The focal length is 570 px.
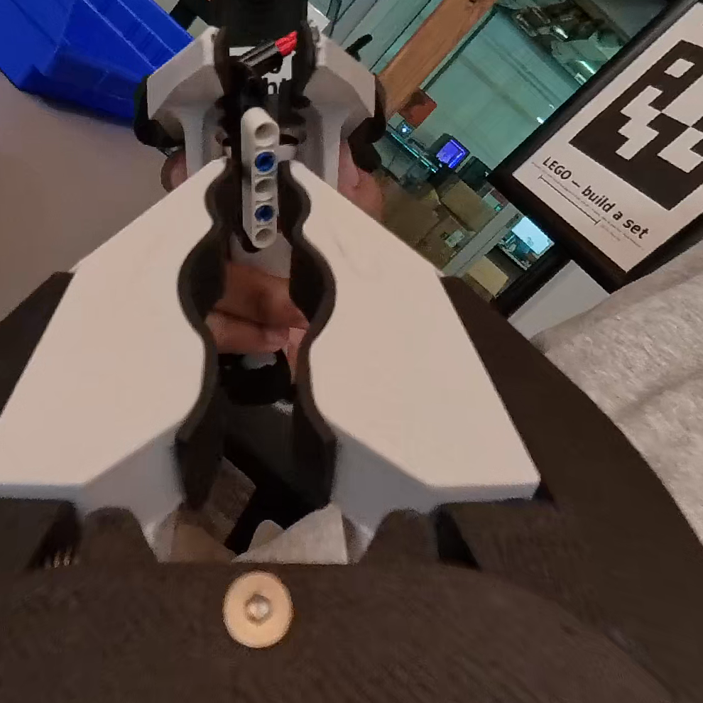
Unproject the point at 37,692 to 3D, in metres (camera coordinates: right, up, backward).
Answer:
(-0.025, -0.026, -0.049)

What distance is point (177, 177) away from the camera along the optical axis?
7.76 inches

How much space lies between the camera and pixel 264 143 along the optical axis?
129 mm

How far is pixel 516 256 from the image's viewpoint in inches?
188.86

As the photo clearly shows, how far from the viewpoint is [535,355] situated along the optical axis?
8.8cm

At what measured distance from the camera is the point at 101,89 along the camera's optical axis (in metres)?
0.436

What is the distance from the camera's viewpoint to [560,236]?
2.095 feet

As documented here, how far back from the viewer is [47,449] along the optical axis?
67 mm

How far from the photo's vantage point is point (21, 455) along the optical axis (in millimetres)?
66

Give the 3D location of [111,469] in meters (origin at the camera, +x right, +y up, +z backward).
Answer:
(-0.028, -0.012, -0.067)

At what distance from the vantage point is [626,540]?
0.231ft
